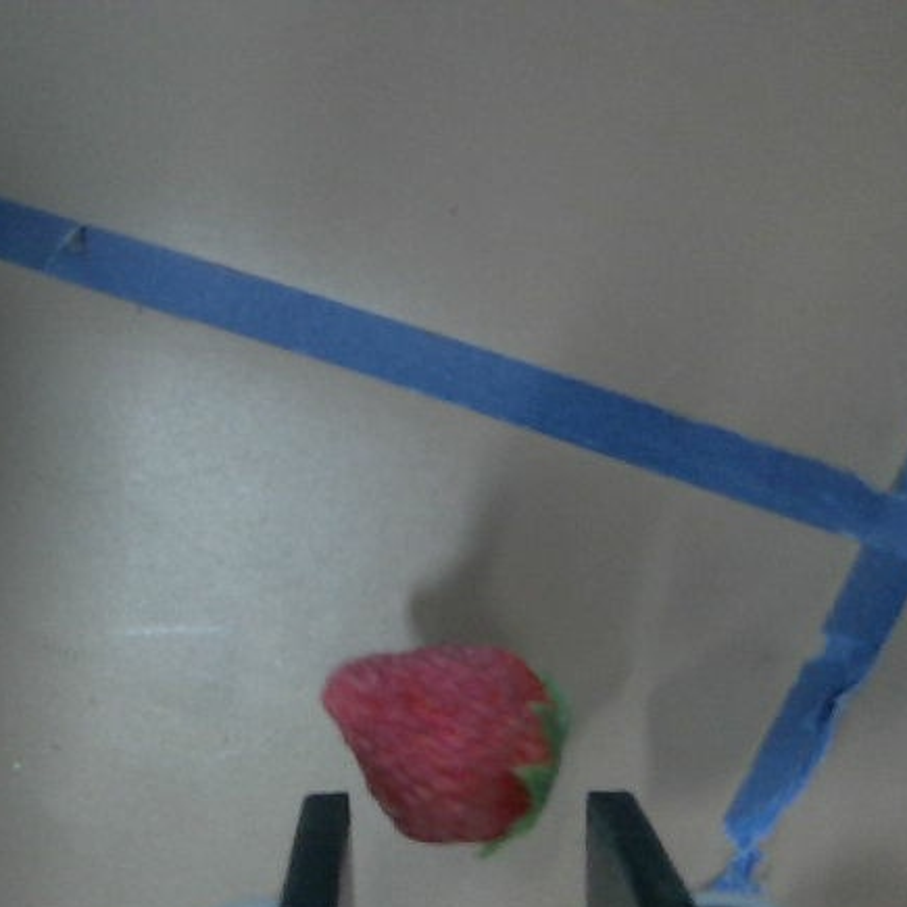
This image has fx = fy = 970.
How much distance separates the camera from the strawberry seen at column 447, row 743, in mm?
around 143 millimetres
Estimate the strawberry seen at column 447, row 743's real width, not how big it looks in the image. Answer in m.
around 0.03 metres
